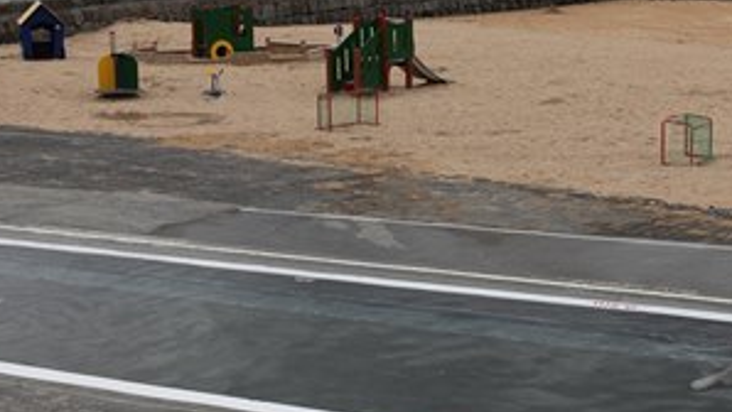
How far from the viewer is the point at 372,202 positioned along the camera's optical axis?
49.9 ft

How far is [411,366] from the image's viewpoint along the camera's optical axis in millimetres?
9795

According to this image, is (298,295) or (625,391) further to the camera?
(298,295)

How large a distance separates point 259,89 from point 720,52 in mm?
12446

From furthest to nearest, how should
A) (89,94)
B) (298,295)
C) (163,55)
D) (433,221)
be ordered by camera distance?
1. (163,55)
2. (89,94)
3. (433,221)
4. (298,295)

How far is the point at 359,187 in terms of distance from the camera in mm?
16052

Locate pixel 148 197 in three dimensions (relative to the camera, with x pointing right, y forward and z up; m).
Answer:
(-2.27, 15.34, 0.10)

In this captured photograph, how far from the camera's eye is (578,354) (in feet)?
32.9

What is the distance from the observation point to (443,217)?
47.3 ft

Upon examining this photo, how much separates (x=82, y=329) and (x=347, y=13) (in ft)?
111

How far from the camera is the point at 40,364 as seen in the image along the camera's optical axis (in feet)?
32.6

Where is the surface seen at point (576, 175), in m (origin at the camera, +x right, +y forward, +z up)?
(2.51, 17.16, 0.36)

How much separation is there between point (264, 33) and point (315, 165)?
1845cm

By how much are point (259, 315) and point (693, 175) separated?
7.56 metres

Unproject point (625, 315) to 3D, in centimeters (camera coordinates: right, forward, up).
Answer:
(196, 1087, -83)

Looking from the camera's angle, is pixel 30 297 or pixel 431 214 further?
pixel 431 214

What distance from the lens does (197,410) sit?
8894 millimetres

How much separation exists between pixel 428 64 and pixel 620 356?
19672mm

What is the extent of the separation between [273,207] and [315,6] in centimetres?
2789

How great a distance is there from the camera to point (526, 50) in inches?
1242

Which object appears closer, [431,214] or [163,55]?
[431,214]

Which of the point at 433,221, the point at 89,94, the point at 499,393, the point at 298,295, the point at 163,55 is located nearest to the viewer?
the point at 499,393

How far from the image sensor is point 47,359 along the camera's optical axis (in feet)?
33.1
